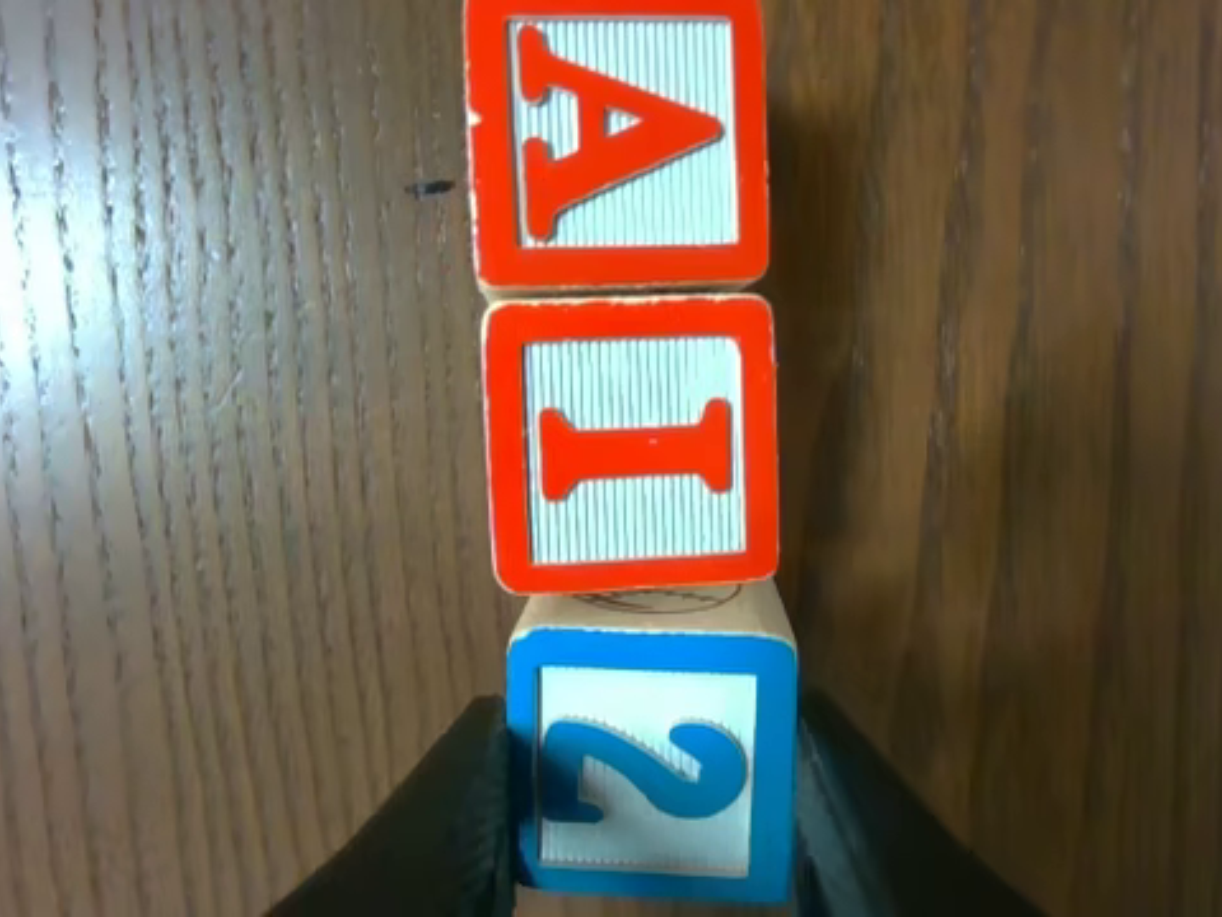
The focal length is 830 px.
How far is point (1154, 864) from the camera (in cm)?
12.6
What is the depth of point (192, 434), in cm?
10.6
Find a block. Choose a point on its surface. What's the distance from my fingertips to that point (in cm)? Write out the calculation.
Where the fingertips would meet: pixel (634, 758), depth ≈ 9.5 cm
Block: pixel (612, 146), depth ≈ 7.8 cm
Forward = object depth - fingertip depth = 7.8 - 9.5 = -1.7 cm
Right of the fingertips ≈ -0.2 cm
Down from the fingertips ≈ -6.4 cm
Distance = sqrt(forward^2 + right^2 + down^2) = sqrt((-1.7)^2 + (-0.2)^2 + (-6.4)^2) = 6.6 cm
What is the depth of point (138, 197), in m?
0.103
